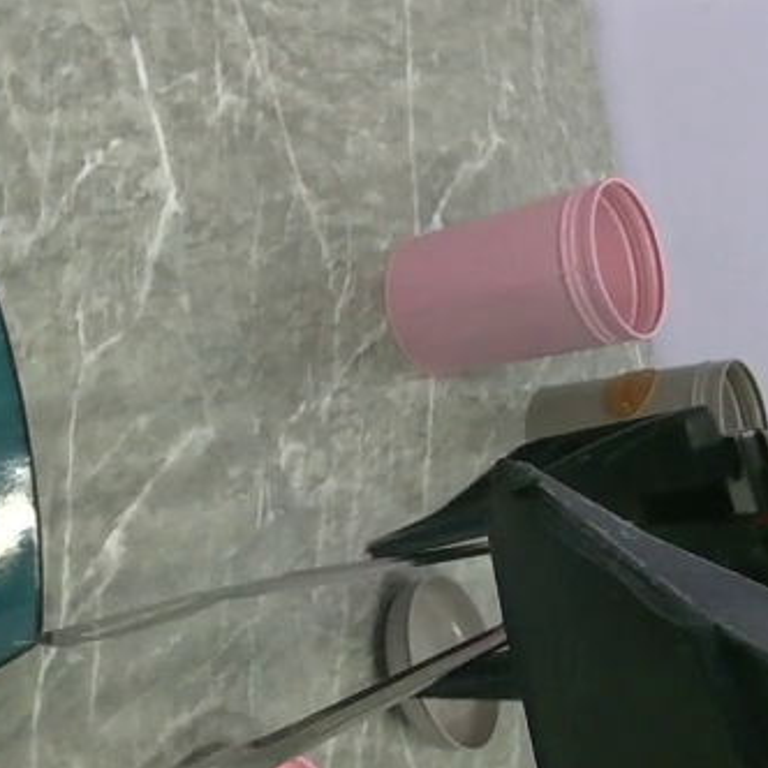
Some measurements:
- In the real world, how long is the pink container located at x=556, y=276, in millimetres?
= 185
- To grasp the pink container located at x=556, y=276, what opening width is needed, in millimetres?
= 94
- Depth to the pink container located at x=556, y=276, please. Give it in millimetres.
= 546
